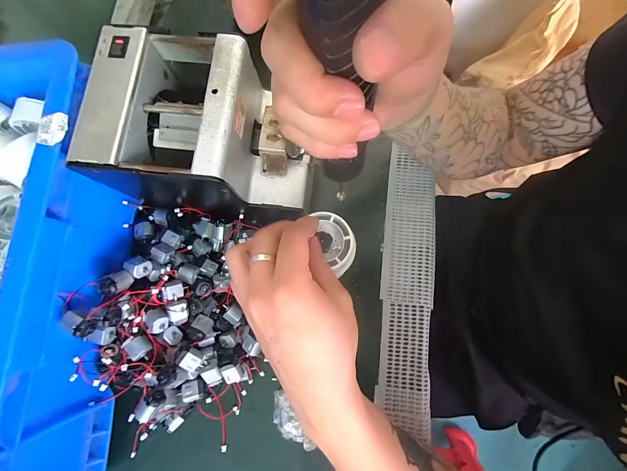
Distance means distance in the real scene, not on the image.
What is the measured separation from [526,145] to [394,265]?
0.183 meters

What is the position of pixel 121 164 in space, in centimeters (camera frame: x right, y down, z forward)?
(-14.7, -5.4, 21.6)

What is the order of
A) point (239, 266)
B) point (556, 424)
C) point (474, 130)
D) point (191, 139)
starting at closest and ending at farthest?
point (239, 266), point (191, 139), point (474, 130), point (556, 424)

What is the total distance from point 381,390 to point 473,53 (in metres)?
0.925

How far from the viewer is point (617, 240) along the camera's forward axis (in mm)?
214

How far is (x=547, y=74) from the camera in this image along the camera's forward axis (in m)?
0.255

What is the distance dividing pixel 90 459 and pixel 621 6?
3.703 feet

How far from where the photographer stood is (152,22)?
0.396 meters

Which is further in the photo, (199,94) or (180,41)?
(199,94)

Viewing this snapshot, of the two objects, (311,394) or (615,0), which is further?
(615,0)

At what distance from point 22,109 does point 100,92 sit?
0.107 meters

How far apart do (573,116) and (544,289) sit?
16.4 centimetres

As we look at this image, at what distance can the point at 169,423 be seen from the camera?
0.949ft

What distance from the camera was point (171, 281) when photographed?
0.945 ft

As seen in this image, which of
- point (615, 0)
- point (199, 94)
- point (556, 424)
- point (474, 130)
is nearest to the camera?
point (474, 130)

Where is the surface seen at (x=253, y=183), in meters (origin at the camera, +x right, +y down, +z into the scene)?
(-0.060, -0.051, 0.279)

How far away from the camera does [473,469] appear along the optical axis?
0.771 metres

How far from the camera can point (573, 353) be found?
0.251m

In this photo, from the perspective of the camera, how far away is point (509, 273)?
32.8 cm

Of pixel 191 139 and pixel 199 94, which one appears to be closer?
pixel 191 139

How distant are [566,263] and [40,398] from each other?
1.554 feet

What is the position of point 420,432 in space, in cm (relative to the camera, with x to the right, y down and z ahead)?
(11.0, 20.1, 28.8)

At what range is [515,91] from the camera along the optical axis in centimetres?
28.4
